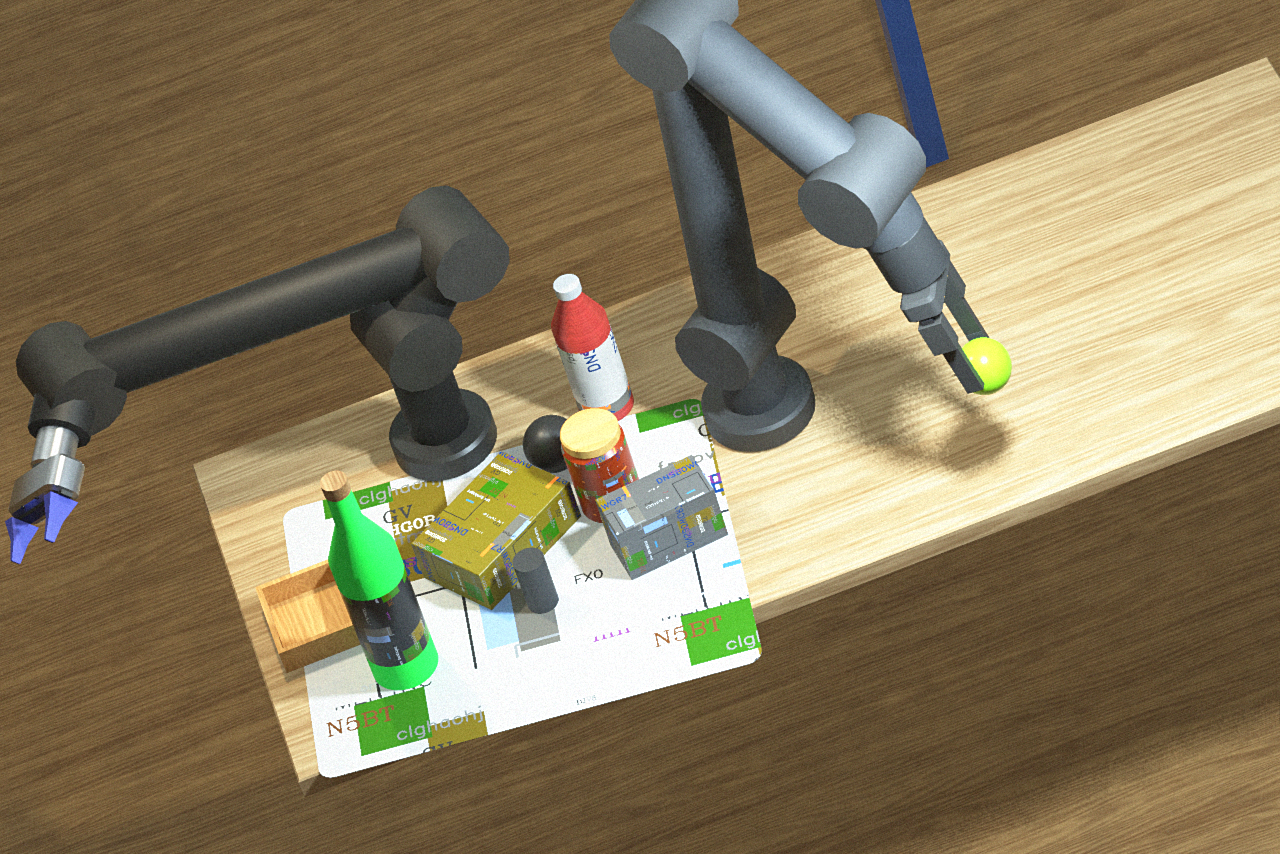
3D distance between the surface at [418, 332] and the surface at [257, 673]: 1.12 metres
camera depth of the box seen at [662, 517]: 5.51 metres
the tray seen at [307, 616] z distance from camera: 5.62 metres
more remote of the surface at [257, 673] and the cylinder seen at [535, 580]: the surface at [257, 673]
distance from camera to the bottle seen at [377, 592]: 5.40 metres
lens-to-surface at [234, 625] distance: 6.65 metres
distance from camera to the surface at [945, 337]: 5.30 metres
